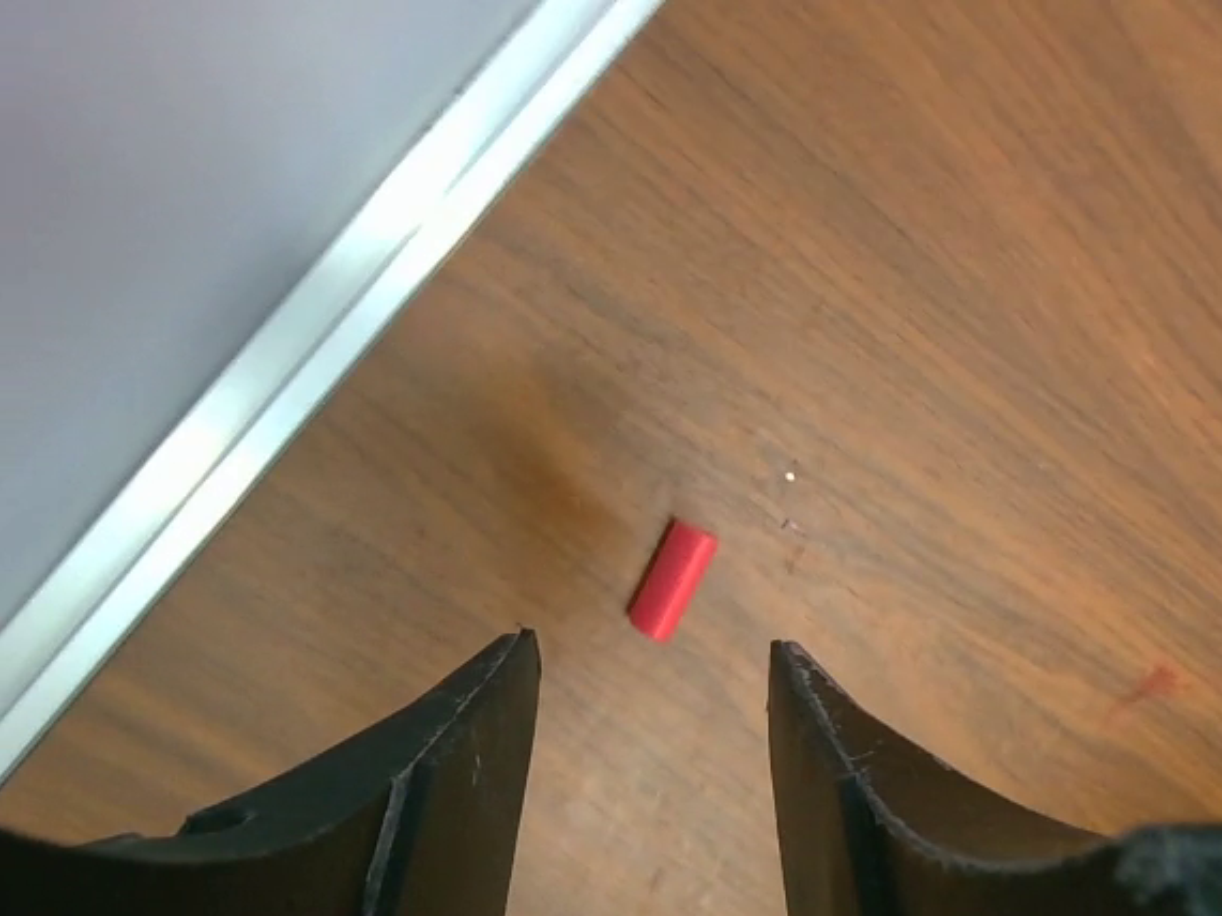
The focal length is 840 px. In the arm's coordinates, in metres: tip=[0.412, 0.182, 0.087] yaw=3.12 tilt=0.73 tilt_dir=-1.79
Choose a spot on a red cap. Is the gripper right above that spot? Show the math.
Red cap: at (679, 561)
Where the gripper would land: (613, 579)
Offset right in the picture ≈ 0.017 m
Offset up in the picture ≈ 0.005 m
Picture right, in the arm's axes = (cos(yaw), sin(yaw)) = (cos(3.12), sin(3.12)) = (-1.000, 0.022)
Picture up, in the arm's axes = (-sin(yaw), cos(yaw)) = (-0.022, -1.000)
Move = offset right × picture right + offset up × picture up = 0.017 × (-1.000, 0.022) + 0.005 × (-0.022, -1.000) = (-0.017, -0.005) m
Target = tip + move = (0.412, 0.182) + (-0.017, -0.005) = (0.395, 0.177) m
Length of the move = √((-0.017)² + (-0.005)²) = 0.018 m
Lined up (within 0.02 m)? 0.018 < 0.02, so yes
